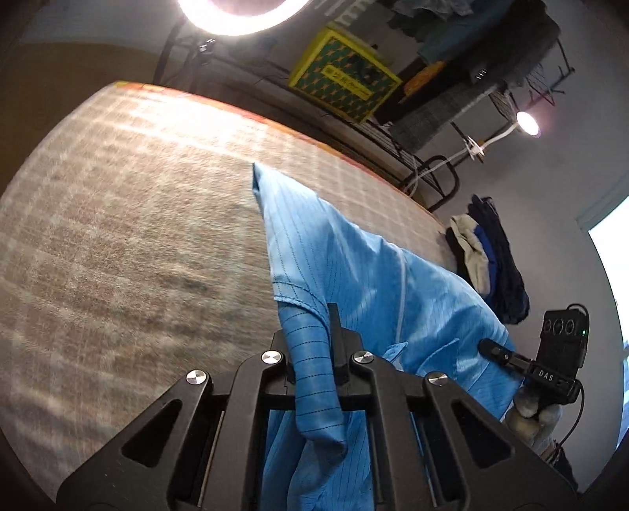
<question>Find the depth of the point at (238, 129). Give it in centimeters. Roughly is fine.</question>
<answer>31 centimeters</answer>
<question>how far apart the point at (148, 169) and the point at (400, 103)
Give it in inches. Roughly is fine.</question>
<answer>37 inches</answer>
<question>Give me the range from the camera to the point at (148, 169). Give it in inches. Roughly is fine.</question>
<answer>8 inches</answer>
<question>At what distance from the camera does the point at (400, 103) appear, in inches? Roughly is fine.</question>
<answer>32 inches</answer>
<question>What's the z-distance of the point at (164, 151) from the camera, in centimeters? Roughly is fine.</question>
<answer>23 centimeters</answer>
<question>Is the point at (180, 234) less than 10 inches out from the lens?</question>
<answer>yep</answer>
